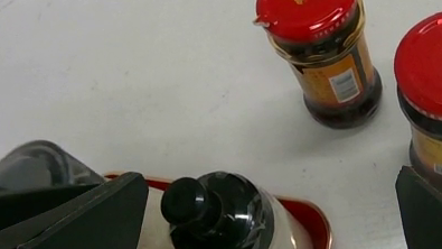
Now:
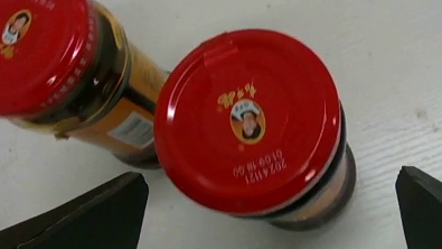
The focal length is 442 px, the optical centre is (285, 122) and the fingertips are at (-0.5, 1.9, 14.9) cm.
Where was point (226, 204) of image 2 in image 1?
[439, 110]
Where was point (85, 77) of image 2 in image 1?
[334, 34]
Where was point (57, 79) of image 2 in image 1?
[321, 26]
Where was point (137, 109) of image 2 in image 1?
[353, 67]
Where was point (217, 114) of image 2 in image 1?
out of view
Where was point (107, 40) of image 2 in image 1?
[356, 15]
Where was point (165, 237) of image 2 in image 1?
[331, 182]
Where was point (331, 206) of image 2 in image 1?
out of view
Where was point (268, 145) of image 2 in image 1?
out of view
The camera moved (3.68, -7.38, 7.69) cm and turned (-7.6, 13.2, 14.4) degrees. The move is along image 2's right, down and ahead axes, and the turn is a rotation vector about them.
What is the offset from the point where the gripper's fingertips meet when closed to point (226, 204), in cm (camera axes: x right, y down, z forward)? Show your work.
In image 1: (439, 110)
Lens distortion: small
Without the rotation = (439, 110) rotated by (7.6, -13.2, -14.4) degrees = (319, 29)
Shift in y = 29 − 204 = -175 px
Pixels from centre = 29 − 122 = -93 px
Depth = (focal length × move down − pixels from centre × move ahead) ÷ shift = (442 × (-7.38) − (-93) × 7.69) ÷ (-175) = (-3261.96 − (-715.17)) ÷ (-175) = -2546.79 ÷ (-175) = 14.6 cm
Right of the camera = (x − centre x) × depth ÷ focal length = (226 − 285) × 14.6 ÷ 442 = -1.9 cm
Down from the camera = (y − centre y) × depth ÷ focal length = (204 − 122) × 14.6 ÷ 442 = 2.7 cm
Offset = (right, down, depth) − fingertips = (-1.9, 2.7, 14.6) − (-0.5, 1.9, 14.9) = (-1.4, 0.8, -0.3) cm
If I closed now, would that point be between the fingertips? yes
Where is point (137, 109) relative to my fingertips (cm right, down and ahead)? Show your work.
In image 1: (353, 67)
Lens distortion: small
Without the rotation = (353, 67) rotated by (7.6, -13.2, -14.4) degrees = (228, 4)
Shift in y = 4 − 109 = -105 px
Pixels from centre = 4 − 122 = -118 px
Depth = (focal length × move down − pixels from centre × move ahead) ÷ shift = (442 × (-7.38) − (-118) × 7.69) ÷ (-105) = (-3261.96 − (-907.42)) ÷ (-105) = -2354.54 ÷ (-105) = 22.4 cm
Right of the camera = (x − centre x) × depth ÷ focal length = (137 − 285) × 22.4 ÷ 442 = -7.5 cm
Down from the camera = (y − centre y) × depth ÷ focal length = (109 − 122) × 22.4 ÷ 442 = -0.7 cm
Offset = (right, down, depth) − fingertips = (-7.5, -0.7, 22.4) − (-0.5, 1.9, 14.9) = (-7.0, -2.6, 7.5) cm
If I closed now, would that point be between the fingertips? no
